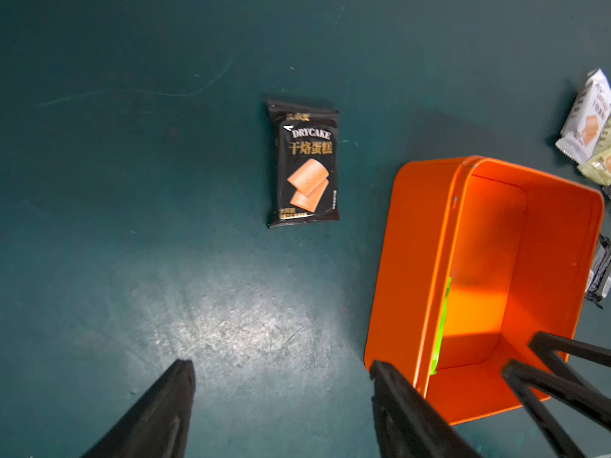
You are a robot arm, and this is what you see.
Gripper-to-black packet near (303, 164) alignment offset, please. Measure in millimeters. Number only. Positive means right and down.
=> (13, -47)
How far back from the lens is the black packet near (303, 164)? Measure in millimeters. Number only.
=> 169
